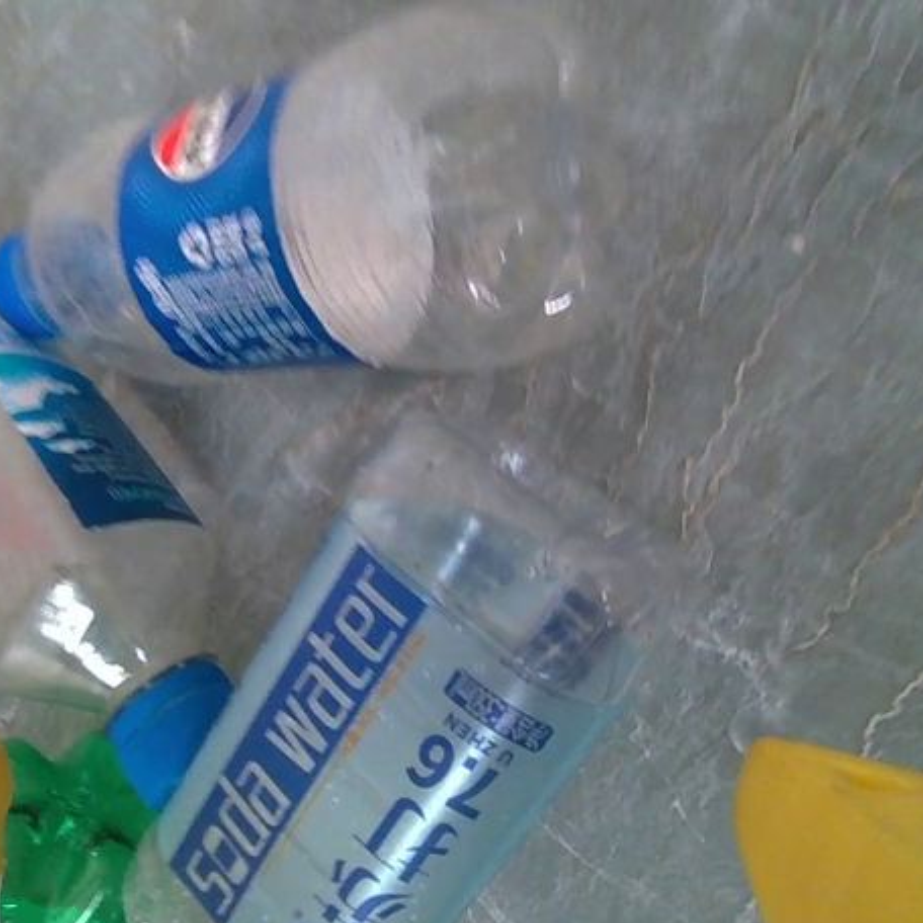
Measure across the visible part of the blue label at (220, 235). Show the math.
Real size ≈ 5.2 cm
Opposite edges: (188, 107), (254, 366)
Size in the image = √((254 - 188)² + (366 - 107)²) = 267 px
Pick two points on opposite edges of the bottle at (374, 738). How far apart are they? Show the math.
Real size ≈ 5.3 cm
Opposite edges: (251, 666), (528, 829)
Size in the image = √((528 - 251)² + (829 - 666)²) = 321 px
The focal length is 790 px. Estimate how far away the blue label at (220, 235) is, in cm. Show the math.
Distance = focal length · real size / size in the image = 790 · 5.2 / 267 = 15.4 cm
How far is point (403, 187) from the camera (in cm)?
12.6
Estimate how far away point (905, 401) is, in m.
0.14
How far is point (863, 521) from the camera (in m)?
0.14
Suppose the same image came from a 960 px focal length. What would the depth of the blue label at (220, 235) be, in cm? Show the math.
Distance = focal length · real size / size in the image = 960 · 5.2 / 267 = 18.7 cm
